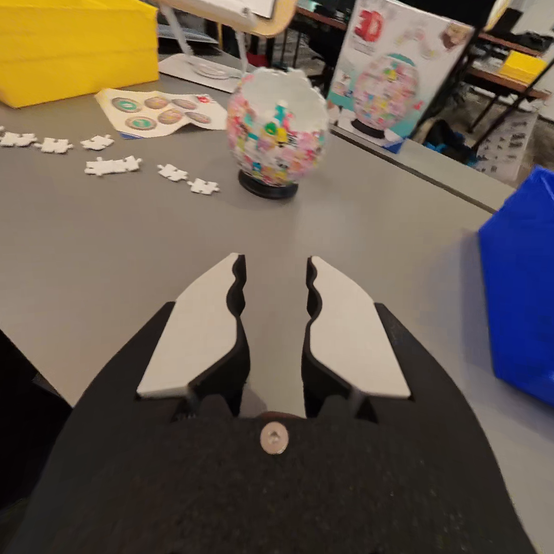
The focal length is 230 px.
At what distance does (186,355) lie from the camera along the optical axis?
70mm

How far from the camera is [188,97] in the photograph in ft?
1.52

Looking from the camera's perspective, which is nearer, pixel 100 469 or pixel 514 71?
pixel 100 469

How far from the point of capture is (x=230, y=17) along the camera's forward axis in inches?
16.13

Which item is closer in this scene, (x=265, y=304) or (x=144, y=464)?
(x=144, y=464)

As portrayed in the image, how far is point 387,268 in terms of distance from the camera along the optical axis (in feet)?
0.95

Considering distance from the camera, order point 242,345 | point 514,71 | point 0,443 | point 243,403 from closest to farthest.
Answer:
1. point 242,345
2. point 243,403
3. point 0,443
4. point 514,71

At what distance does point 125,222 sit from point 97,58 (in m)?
0.34

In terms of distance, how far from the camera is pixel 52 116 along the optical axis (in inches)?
13.27

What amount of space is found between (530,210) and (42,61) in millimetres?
670

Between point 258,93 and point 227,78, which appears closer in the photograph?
point 258,93

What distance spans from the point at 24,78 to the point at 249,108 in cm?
34.0

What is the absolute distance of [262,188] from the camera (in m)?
0.32

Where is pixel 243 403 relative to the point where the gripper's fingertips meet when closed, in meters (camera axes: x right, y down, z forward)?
(-0.025, 0.105, 0.030)

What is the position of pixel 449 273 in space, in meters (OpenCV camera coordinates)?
(0.227, -0.004, 0.305)

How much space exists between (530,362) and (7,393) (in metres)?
0.50

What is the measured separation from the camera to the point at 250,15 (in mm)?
405

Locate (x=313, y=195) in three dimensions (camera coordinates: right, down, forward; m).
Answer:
(0.056, -0.123, 0.352)

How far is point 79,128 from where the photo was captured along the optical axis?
33.3cm

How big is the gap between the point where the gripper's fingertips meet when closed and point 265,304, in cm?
9.2

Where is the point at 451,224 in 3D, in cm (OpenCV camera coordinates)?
(28.5, -8.6, 37.9)

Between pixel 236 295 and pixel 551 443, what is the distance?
303mm

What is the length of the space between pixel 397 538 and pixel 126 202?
32.7 centimetres

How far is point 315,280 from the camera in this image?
0.339 feet

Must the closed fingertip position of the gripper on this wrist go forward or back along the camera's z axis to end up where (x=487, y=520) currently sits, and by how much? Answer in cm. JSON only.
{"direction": "back", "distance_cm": 10.1}

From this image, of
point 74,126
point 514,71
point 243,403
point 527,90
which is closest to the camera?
point 243,403

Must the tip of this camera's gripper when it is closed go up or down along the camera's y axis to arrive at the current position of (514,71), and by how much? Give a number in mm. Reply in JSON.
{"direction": "up", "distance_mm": 1323}
